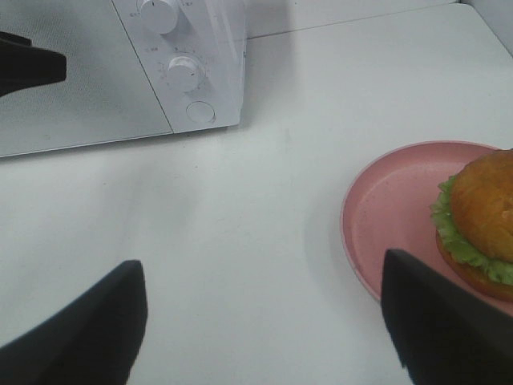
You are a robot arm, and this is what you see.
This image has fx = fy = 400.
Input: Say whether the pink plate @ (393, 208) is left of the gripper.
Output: No.
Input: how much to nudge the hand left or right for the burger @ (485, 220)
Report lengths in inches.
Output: right by 6.7
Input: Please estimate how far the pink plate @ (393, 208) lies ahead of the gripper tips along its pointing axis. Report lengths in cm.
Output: 27.0
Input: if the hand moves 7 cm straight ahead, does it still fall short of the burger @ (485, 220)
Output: Yes.
